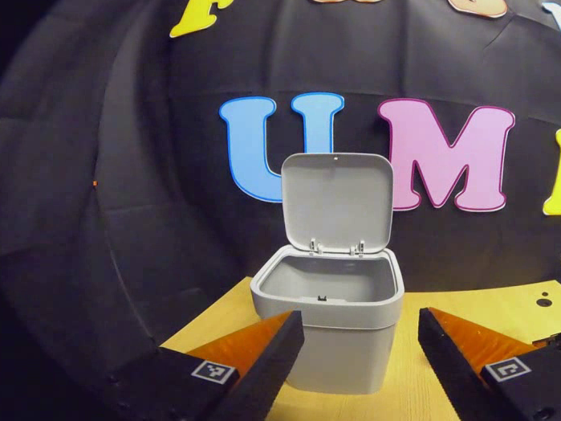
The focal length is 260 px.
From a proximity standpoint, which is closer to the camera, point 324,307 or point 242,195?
point 324,307

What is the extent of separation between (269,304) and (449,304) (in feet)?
2.04

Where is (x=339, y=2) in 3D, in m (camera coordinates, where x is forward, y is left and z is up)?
(0.462, -0.093, 0.625)

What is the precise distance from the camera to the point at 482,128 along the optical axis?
44.0cm

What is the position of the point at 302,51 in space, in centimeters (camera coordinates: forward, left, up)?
(53.8, -2.3, 45.4)

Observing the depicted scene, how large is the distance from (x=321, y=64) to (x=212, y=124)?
34.4 cm

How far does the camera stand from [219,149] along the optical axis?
69.2 centimetres

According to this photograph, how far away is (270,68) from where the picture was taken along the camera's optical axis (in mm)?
575

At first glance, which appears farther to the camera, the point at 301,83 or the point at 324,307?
the point at 301,83

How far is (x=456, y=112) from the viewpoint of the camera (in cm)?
45.9

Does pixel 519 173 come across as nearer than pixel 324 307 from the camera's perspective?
No

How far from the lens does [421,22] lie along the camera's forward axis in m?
0.41

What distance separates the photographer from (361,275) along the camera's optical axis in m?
0.47

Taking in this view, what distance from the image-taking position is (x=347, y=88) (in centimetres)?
53.6

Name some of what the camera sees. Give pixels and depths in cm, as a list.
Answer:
- garbage bin (329, 322): 28.1 cm

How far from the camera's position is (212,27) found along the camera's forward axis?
0.58 metres

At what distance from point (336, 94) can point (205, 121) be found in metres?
0.37

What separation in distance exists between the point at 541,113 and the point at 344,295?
29.18 inches
